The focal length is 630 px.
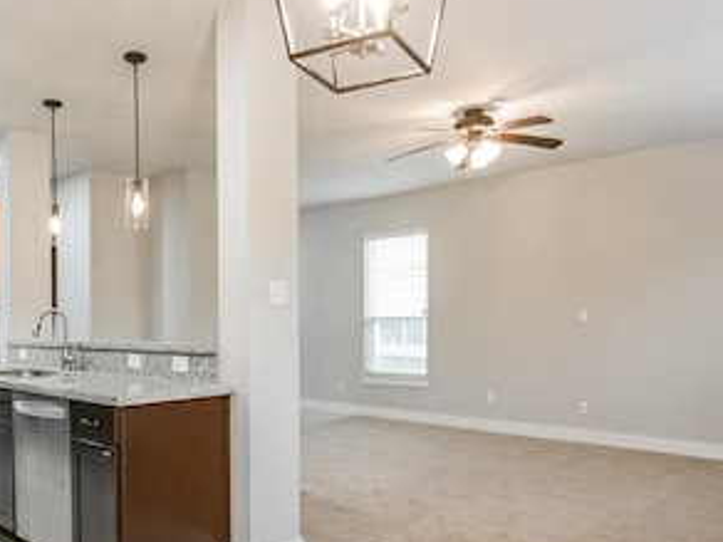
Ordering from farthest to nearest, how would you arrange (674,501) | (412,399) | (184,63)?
(412,399), (674,501), (184,63)

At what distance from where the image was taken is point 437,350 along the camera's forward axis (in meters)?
7.56

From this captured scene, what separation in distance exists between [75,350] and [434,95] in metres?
3.08

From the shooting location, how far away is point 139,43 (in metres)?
3.51

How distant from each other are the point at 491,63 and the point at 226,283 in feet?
7.52

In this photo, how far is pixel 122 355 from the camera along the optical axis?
358cm

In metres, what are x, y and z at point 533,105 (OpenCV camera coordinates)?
(1.19, -1.20, 5.08)

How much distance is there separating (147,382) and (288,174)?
51.7 inches

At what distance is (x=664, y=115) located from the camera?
5.42 m

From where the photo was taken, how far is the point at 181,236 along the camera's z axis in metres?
6.59

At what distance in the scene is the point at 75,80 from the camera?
394cm

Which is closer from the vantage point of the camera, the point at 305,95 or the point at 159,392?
the point at 159,392

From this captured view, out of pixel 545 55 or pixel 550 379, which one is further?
pixel 550 379

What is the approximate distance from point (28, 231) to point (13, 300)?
1.85 feet

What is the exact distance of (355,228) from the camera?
8.36 metres

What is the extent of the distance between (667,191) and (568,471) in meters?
2.68

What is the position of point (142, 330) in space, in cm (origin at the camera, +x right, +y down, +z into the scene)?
(-247, 67, 668)

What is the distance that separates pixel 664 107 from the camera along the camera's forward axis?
524 centimetres

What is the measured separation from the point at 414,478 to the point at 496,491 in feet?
1.99

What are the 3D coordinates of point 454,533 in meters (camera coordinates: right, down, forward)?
(0.49, 1.52, 3.71)

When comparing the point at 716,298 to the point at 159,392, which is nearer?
the point at 159,392

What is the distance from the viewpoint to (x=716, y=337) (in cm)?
600

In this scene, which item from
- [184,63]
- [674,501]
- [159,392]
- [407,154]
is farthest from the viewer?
[407,154]
